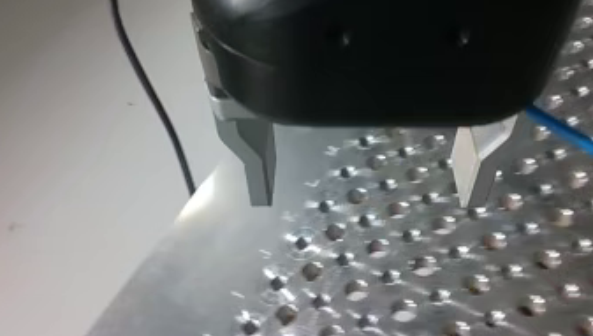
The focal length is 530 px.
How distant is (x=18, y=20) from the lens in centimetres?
170.1

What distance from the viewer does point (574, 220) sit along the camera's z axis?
0.204 m

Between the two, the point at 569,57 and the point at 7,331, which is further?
the point at 7,331

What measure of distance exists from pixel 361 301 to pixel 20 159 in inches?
50.31

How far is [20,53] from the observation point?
157.6cm

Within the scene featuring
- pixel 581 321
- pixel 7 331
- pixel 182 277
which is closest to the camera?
pixel 581 321

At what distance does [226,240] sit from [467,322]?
0.106 metres

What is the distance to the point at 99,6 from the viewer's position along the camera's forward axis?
1.644 meters

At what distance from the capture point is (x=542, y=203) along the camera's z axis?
0.211 metres

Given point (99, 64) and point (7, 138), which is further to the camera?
point (99, 64)

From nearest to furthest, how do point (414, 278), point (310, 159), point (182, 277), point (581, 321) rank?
point (581, 321) → point (414, 278) → point (182, 277) → point (310, 159)

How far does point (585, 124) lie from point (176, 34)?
1.312 metres

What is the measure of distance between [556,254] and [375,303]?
0.071 metres

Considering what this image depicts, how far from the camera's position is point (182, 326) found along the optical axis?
0.215m

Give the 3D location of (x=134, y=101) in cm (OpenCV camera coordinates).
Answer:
(-39.5, -16.4, 133.9)

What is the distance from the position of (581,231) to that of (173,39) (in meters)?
1.329

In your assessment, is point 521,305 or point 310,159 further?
point 310,159

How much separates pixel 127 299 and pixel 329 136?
116 mm

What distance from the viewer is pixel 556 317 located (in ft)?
0.606

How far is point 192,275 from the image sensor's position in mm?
228

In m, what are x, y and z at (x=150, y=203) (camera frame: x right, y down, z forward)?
(-0.300, 0.073, 1.124)

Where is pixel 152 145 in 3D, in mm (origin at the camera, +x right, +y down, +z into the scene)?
(-325, -52, 1230)

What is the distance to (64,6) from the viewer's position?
1.690 meters
